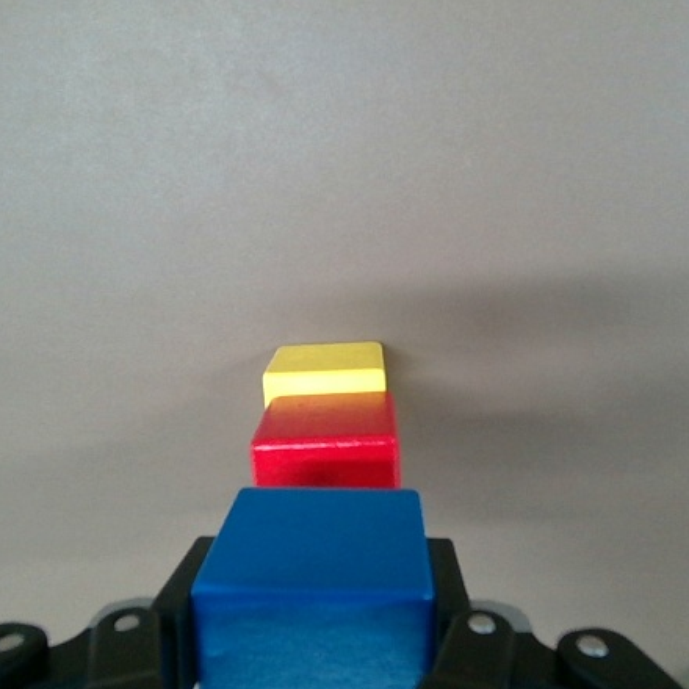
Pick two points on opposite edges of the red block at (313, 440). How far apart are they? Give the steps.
Physical span ≈ 4.8 cm
Opposite edges: (252, 440), (396, 440)
Span in the image = 396 - 252 = 144 px
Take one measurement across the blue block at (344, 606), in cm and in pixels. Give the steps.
Physical span ≈ 4.8 cm
Opposite edges: (193, 606), (432, 606)
Span in the image = 432 - 193 = 239 px
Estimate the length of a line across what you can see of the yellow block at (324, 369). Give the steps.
Physical span ≈ 4.9 cm
Opposite edges: (263, 378), (382, 362)
Span in the image = sqrt((382 - 263)^2 + (378 - 362)^2) = 120 px
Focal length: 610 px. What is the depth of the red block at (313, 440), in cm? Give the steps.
Depth = focal length * physical span / span in the image = 610 * 4.8 / 144 = 20.3 cm
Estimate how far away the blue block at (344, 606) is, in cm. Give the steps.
Depth = focal length * physical span / span in the image = 610 * 4.8 / 239 = 12.3 cm
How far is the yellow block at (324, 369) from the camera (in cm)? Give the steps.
Depth = focal length * physical span / span in the image = 610 * 4.9 / 120 = 24.9 cm
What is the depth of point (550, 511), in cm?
31.4
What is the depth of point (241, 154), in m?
0.27
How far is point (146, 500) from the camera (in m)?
0.31
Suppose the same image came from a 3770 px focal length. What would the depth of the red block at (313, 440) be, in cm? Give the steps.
Depth = focal length * physical span / span in the image = 3770 * 4.8 / 144 = 125.7 cm
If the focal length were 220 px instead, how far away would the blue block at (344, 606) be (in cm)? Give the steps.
Depth = focal length * physical span / span in the image = 220 * 4.8 / 239 = 4.4 cm
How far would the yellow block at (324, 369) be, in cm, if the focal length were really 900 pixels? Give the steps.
Depth = focal length * physical span / span in the image = 900 * 4.9 / 120 = 36.8 cm
